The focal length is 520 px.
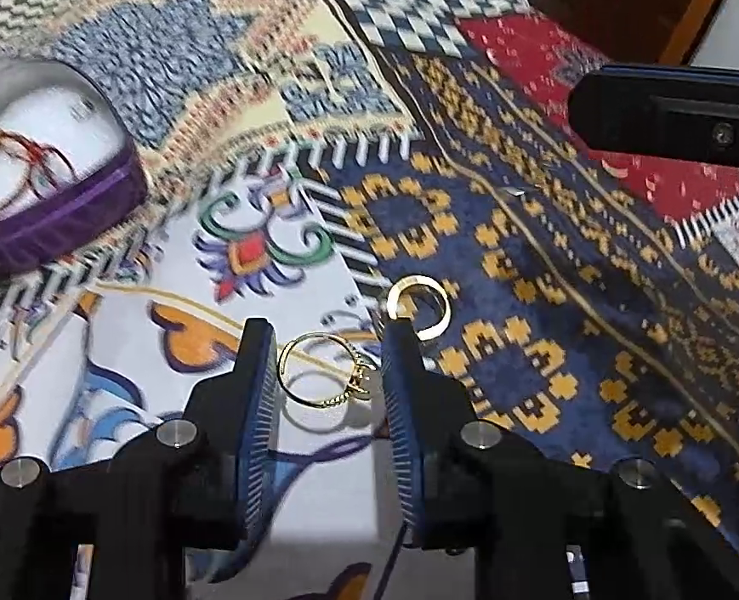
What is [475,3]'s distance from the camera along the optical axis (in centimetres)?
33.8

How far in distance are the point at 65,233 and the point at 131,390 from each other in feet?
0.271

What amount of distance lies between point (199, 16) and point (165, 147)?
107mm

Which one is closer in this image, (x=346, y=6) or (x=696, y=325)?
(x=696, y=325)

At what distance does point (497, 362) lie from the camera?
159 mm

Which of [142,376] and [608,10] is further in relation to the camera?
[608,10]

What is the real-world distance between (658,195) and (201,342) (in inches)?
8.79

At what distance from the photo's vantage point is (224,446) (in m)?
0.082

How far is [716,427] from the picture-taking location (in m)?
0.129

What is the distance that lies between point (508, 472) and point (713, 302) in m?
0.173

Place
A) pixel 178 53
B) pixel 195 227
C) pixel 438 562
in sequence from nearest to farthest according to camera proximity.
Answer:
pixel 438 562, pixel 195 227, pixel 178 53

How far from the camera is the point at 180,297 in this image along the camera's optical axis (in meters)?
0.155

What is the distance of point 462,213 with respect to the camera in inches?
7.52

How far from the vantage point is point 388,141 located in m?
0.210

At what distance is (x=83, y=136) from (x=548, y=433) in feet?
0.681

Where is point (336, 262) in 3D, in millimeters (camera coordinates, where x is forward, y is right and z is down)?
(169, -11, -12)

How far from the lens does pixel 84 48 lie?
234mm

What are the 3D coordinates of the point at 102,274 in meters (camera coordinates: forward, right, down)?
(0.185, -0.103, -0.007)

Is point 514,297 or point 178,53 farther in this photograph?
point 178,53

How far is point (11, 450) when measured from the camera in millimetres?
142

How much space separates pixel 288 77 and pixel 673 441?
0.209 metres

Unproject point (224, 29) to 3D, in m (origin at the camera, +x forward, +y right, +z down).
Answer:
(0.258, -0.081, -0.151)

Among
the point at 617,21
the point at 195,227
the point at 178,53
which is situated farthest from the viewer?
the point at 617,21
